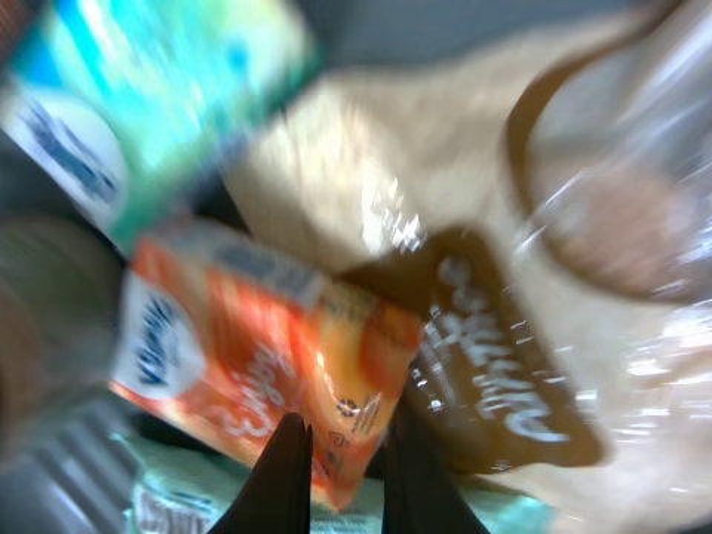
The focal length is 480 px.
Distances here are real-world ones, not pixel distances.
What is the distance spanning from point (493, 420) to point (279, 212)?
0.078 meters

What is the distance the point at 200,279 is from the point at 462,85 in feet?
0.263

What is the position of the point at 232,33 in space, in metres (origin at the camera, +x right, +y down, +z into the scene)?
(-0.029, -0.054, 0.110)

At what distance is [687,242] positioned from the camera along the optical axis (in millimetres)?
109

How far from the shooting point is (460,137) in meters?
0.115

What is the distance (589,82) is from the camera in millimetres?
113

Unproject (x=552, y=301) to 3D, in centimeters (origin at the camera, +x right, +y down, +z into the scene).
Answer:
(4.6, 0.8, 11.5)

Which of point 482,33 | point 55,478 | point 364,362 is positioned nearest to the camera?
point 364,362

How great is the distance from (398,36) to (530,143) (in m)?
0.049

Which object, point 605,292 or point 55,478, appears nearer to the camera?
point 605,292

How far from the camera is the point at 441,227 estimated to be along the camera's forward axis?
117mm

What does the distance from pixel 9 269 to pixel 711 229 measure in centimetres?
16.2

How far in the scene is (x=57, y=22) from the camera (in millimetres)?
113

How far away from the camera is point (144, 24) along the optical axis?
11.0cm

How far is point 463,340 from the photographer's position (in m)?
0.123

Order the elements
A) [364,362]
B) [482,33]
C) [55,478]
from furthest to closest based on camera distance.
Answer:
[55,478] → [482,33] → [364,362]

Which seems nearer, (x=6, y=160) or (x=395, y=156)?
(x=395, y=156)

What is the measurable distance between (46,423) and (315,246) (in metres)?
0.084

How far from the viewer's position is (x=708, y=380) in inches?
4.53

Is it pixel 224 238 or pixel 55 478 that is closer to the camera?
pixel 224 238

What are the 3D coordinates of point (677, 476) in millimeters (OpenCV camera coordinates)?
(82, 54, 126)

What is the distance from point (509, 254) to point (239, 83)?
7.6cm

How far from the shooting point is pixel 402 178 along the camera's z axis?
0.385 feet
